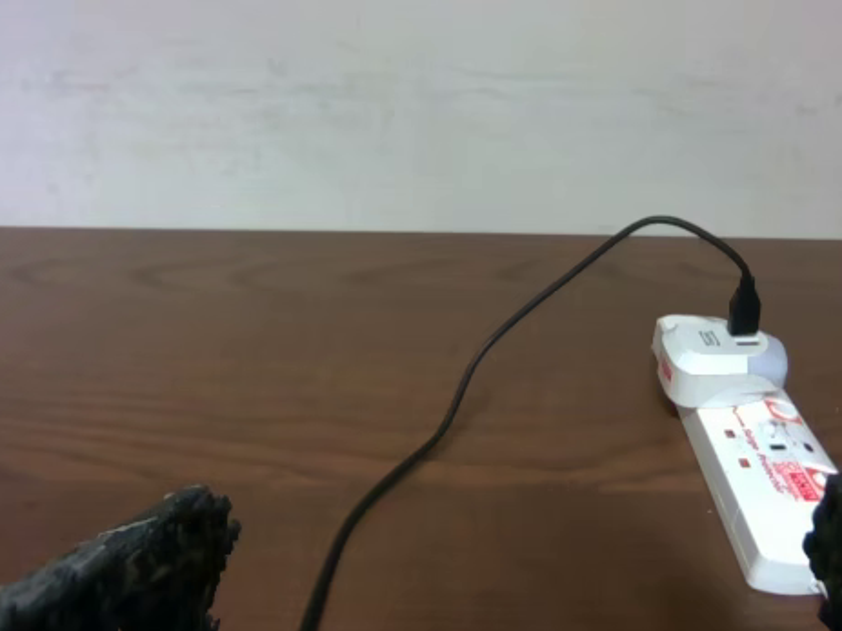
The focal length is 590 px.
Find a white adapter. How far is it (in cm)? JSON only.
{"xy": [762, 460], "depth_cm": 30.6}
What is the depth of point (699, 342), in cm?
34.0
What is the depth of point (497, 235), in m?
0.617
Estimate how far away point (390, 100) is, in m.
0.553
